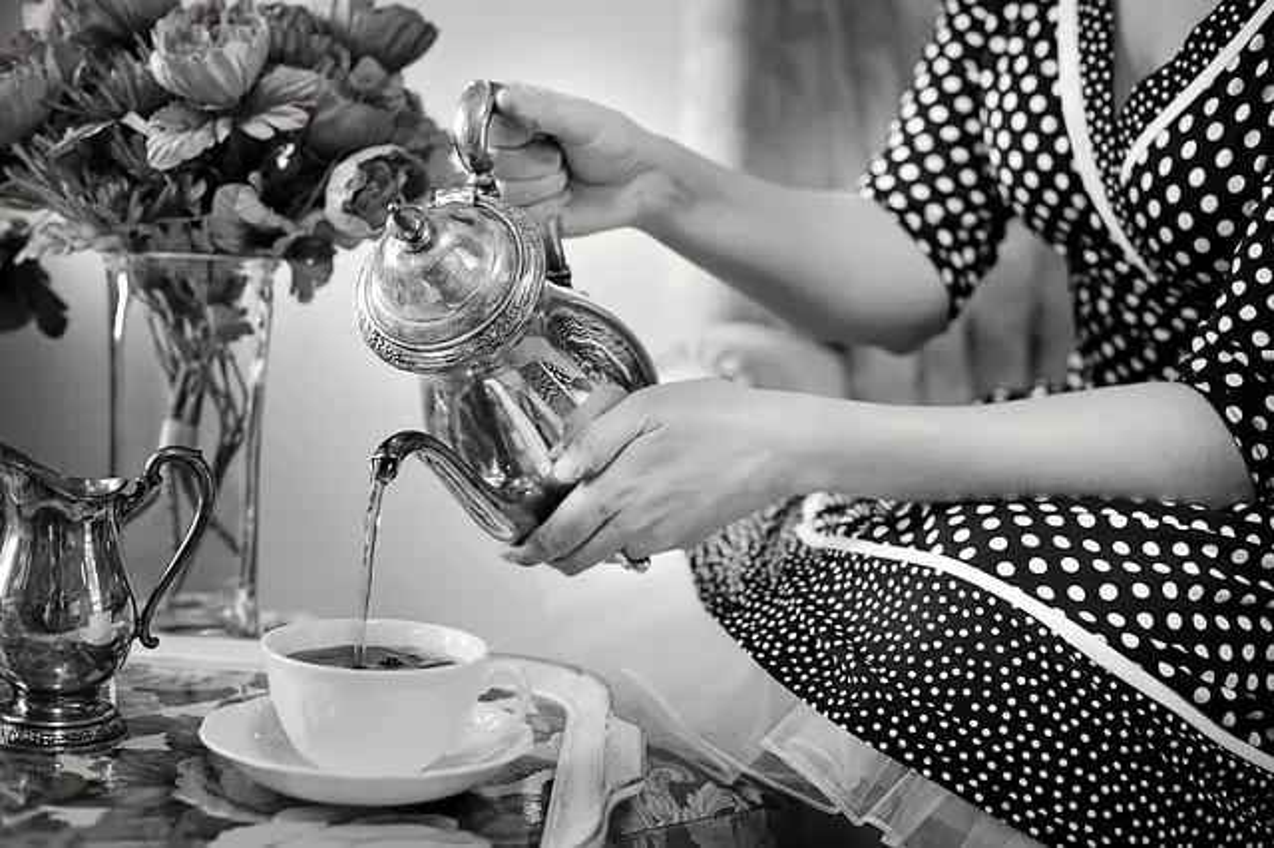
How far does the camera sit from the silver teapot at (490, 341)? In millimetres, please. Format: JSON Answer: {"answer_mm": 1016}
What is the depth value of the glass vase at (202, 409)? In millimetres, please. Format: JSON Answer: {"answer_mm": 1352}
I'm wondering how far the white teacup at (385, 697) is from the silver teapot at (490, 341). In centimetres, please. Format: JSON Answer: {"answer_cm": 17.3}
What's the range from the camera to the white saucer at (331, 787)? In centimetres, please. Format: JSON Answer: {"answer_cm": 95.1}
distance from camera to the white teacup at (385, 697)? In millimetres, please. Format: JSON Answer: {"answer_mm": 949}
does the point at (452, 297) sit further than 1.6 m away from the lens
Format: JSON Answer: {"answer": false}
